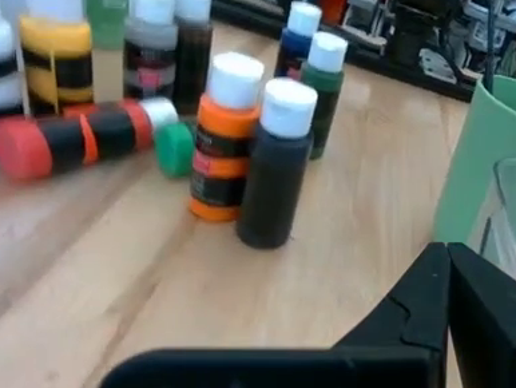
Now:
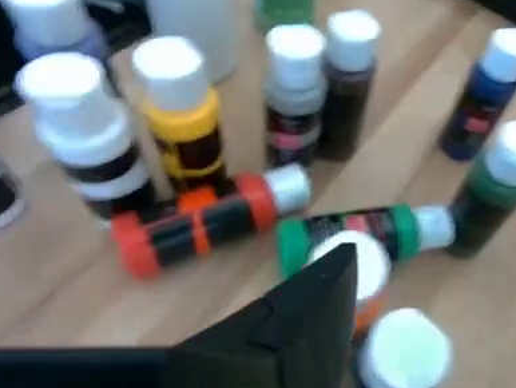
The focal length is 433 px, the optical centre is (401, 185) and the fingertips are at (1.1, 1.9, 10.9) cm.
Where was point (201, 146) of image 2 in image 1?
[73, 70]
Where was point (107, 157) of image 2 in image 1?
out of view
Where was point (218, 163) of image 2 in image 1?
[90, 92]
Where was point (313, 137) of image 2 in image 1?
[170, 77]
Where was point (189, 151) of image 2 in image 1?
[61, 72]
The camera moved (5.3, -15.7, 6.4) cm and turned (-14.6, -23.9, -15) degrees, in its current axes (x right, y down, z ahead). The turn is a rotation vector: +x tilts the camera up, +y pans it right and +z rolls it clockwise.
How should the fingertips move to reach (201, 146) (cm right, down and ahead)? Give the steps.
In image 1: (73, 70)
Lens distortion: small
Without the rotation = (73, 70) rotated by (14.6, 23.9, 15) degrees = (326, -81)
Parallax in y = -81 - 146 = -227 px
Pixels from centre = -81 - 185 = -266 px
Depth = (focal length * move down - pixels from centre * move ahead) / parallax = (433 * (-15.7) - (-266) * 6.4) / (-227) = (-6798.1 - (-1702.4)) / (-227) = -5095.7 / (-227) = 22.4 cm
Right of the camera = (x - centre x) * depth / focal length = (201 - 401) * 22.4 / 433 = -10.3 cm
Down from the camera = (y - centre y) * depth / focal length = (146 - 185) * 22.4 / 433 = -2.0 cm
From the fingertips = (right, down, depth) - fingertips = (-10.3, -2.0, 22.4) - (1.1, 1.9, 10.9) = (-11.4, -3.9, 11.5) cm
Between the fingers? no
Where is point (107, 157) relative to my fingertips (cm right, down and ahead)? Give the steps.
In image 1: out of view, so can't triangulate
Depth ~ 19.0 cm
Right of the camera ~ -13.1 cm
Down from the camera ~ -1.3 cm
From the fingertips = (right, down, depth) - fingertips = (-13.1, -1.3, 19.0) - (1.1, 1.9, 10.9) = (-14.2, -3.2, 8.1) cm
Between the fingers? no
